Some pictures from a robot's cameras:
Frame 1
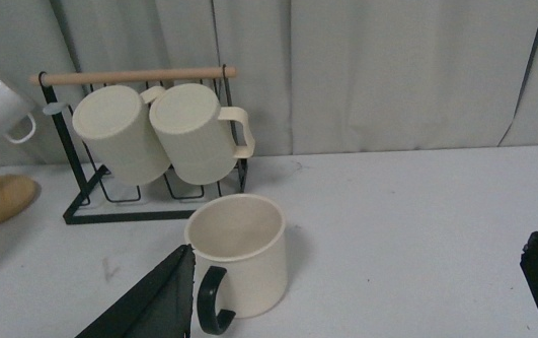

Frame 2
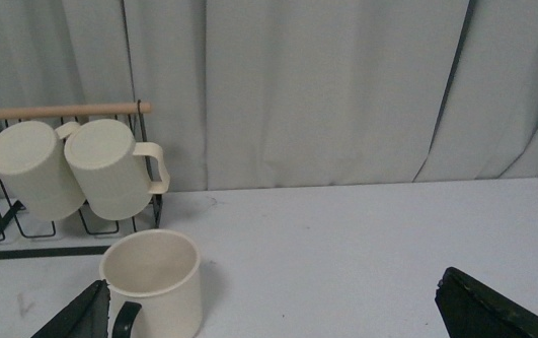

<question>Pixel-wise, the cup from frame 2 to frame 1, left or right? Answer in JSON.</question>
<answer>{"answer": "right"}</answer>
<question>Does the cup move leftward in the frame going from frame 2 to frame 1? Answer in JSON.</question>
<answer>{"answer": "no"}</answer>
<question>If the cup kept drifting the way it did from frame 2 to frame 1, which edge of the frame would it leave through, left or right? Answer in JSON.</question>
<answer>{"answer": "right"}</answer>
